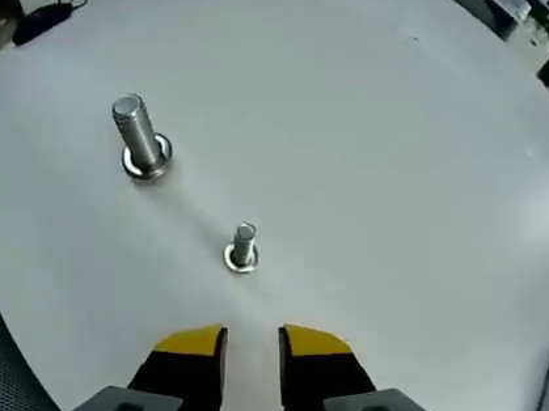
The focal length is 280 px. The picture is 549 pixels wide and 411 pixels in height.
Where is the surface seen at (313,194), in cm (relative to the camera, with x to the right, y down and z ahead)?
(2.9, -0.8, 20.2)

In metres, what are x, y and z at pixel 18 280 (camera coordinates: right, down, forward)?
(-0.189, 0.058, 0.136)

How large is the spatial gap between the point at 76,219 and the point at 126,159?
5.9 centimetres

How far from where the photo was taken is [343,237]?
0.192m

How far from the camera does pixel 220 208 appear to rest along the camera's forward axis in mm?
186

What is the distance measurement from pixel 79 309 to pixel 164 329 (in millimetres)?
62

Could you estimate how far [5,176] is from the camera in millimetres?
163

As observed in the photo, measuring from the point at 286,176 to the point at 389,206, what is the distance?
0.284 feet

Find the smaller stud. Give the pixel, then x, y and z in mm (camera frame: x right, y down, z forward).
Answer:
(243, 246), at (-16, 21, 141)

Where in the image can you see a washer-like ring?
(148, 168)

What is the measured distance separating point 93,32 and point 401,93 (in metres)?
0.393

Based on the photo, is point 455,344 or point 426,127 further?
point 426,127

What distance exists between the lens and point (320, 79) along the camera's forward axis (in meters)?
0.256

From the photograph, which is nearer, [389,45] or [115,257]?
[115,257]

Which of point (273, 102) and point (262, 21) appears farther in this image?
point (262, 21)

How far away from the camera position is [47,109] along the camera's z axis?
198 mm

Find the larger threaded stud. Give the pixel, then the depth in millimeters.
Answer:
[138, 132], 140 millimeters

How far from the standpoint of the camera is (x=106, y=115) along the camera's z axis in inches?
7.99

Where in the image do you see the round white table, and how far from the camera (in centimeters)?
(417, 140), 24.5 centimeters

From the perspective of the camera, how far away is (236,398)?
0.139 metres

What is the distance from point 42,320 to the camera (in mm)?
130
